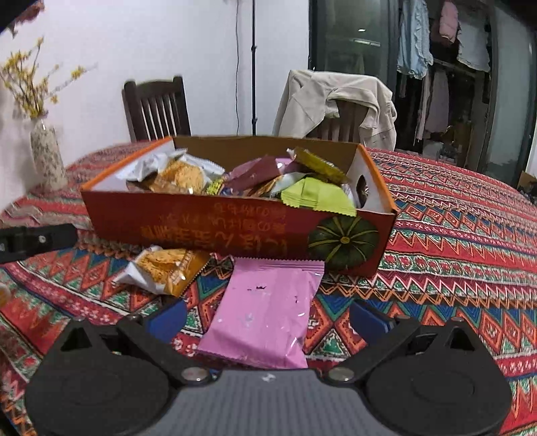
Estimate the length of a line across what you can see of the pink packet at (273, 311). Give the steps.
Physical size ≈ 6.3 cm
Endpoints: (221, 302), (308, 317)
Apparent size = sqrt((308 - 221)^2 + (317 - 302)^2) = 88 px
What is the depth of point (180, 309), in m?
0.118
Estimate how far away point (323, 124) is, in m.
1.074
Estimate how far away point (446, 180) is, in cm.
45.4
